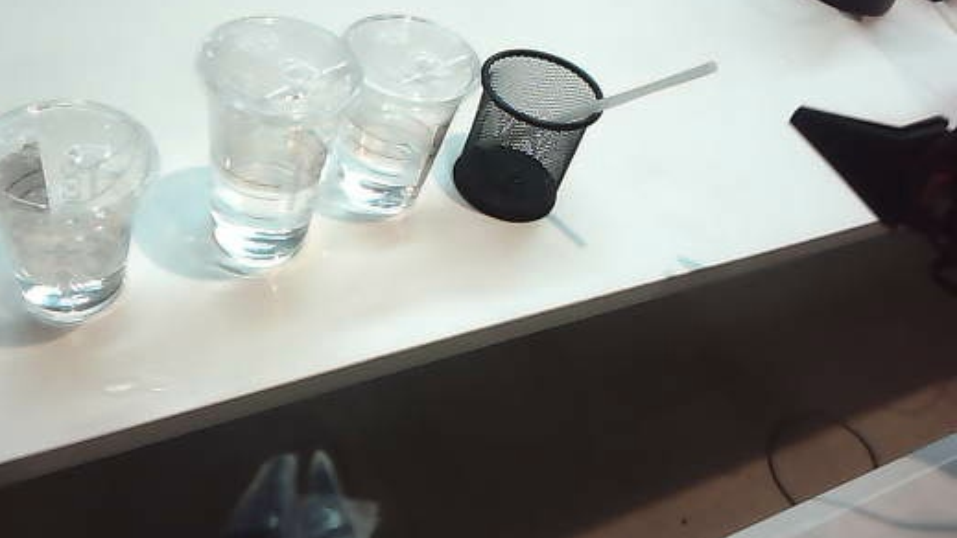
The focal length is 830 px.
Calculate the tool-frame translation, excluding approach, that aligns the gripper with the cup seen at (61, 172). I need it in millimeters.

It's 169mm left and 150mm down.

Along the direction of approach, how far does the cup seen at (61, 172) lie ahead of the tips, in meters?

It's 0.33m.

